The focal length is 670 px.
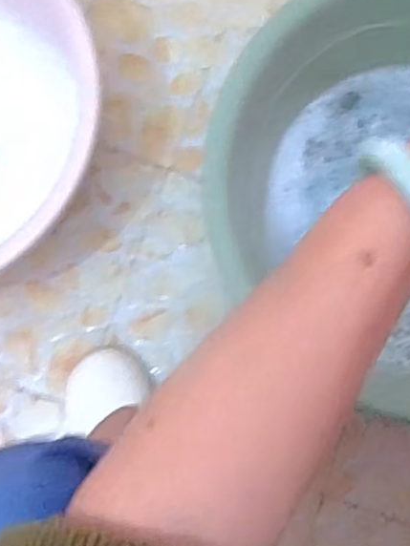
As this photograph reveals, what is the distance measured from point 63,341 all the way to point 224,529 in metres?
0.59

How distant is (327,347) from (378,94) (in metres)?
0.58

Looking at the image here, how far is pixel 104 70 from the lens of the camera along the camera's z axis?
847 mm

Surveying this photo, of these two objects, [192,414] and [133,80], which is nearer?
[192,414]

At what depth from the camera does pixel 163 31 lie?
0.85 meters

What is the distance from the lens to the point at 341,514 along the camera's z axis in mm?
740

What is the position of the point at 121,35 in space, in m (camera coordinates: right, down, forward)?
(-0.097, -0.287, 0.850)

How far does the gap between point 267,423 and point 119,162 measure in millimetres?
613

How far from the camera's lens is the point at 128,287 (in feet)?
2.58

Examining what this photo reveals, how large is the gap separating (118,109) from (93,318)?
0.26 meters

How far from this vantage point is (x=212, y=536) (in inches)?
9.85

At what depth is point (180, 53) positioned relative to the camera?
33.24 inches

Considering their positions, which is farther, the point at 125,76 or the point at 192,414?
the point at 125,76

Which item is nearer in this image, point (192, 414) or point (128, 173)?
point (192, 414)

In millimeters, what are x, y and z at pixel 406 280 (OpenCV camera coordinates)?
(89, 3, 285)

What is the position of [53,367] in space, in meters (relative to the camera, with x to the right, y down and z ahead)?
(-0.175, 0.114, 0.810)

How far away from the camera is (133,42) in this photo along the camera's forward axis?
2.789ft

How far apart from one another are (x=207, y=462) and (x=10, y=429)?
612 mm

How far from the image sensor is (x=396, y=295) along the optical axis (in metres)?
0.28

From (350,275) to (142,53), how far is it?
0.65 meters

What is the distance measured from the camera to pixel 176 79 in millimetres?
843
